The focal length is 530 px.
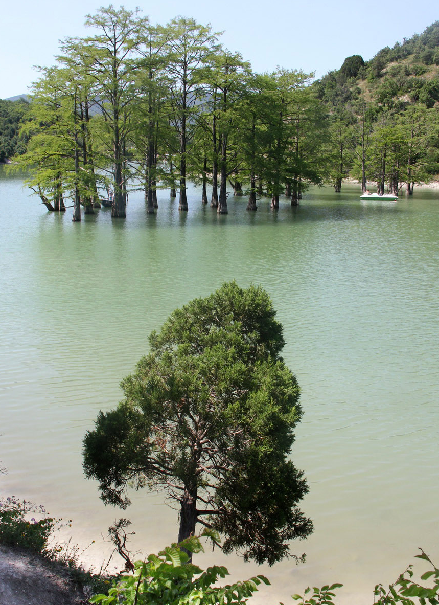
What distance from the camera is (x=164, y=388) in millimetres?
5174

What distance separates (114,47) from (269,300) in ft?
112

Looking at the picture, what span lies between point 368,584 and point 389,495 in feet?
5.66

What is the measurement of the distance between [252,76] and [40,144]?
16279mm

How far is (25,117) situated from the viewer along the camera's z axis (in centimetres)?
3758

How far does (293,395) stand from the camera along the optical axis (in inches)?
199

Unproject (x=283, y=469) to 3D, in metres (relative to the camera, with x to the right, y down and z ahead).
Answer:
(0.56, 1.45, 4.53)

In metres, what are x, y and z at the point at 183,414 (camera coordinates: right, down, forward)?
(-0.35, 1.09, 5.11)

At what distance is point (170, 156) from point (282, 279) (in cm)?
2623

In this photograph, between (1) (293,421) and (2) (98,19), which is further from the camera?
(2) (98,19)

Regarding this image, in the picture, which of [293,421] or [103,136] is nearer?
[293,421]

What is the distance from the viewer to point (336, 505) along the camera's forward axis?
6481 mm

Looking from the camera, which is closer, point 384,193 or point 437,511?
point 437,511

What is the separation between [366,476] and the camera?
7.10m

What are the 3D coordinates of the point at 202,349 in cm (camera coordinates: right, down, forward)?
(-19, 50, 569)

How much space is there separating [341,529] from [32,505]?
363 cm

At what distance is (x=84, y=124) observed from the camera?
36434 mm

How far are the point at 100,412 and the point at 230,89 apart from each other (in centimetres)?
3832

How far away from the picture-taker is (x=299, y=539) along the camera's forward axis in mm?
5877

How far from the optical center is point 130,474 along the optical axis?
16.5ft

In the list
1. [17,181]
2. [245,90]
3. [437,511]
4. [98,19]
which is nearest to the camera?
[437,511]

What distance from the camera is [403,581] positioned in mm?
2685

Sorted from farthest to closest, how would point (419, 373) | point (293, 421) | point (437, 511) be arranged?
point (419, 373)
point (437, 511)
point (293, 421)
